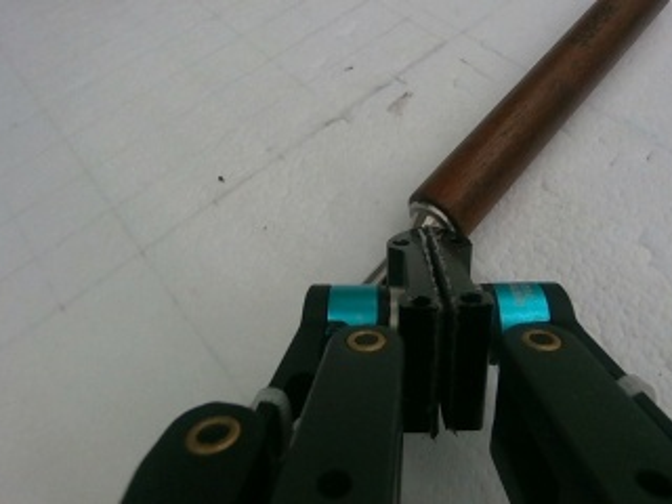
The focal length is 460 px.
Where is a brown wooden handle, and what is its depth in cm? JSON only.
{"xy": [463, 190], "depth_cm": 9.9}
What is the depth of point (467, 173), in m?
0.101
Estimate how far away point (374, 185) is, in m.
0.128
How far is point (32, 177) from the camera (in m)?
0.143
